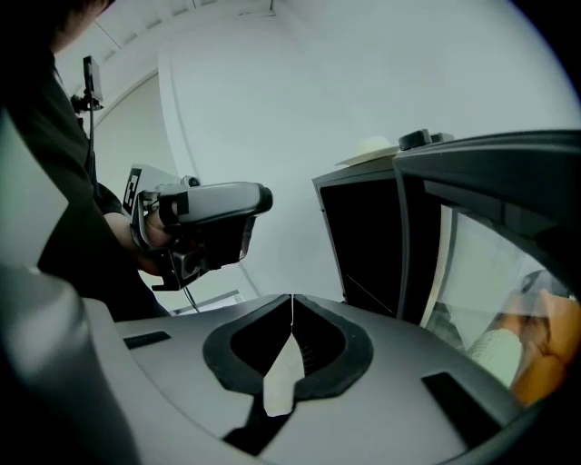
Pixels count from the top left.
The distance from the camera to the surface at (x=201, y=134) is 59.0 centimetres.
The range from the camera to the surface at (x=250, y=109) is 59.8 centimetres.
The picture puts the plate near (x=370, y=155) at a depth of 18.1 centimetres.
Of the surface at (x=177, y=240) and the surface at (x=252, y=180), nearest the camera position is the surface at (x=177, y=240).
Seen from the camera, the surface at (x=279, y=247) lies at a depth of 82.3 centimetres.
